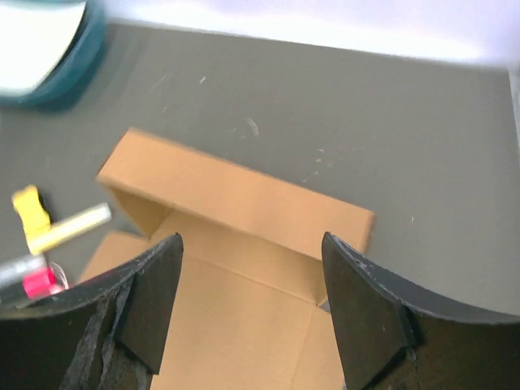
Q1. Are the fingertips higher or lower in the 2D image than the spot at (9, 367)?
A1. higher

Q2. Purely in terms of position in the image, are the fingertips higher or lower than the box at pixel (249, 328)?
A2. higher

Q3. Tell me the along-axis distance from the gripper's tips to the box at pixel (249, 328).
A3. 5.5 cm

